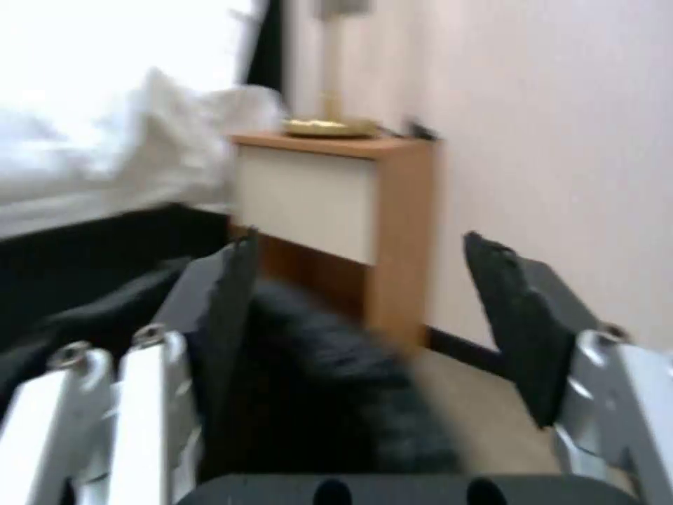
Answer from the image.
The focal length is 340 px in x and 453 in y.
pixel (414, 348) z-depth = 893 millimeters.
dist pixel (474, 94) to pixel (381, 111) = 254 millimeters.
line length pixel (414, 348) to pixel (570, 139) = 500 millimeters.
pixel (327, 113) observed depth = 788 millimeters.
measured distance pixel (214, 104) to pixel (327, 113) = 311 millimeters.
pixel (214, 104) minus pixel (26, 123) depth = 336 millimeters.
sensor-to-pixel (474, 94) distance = 815 millimeters.
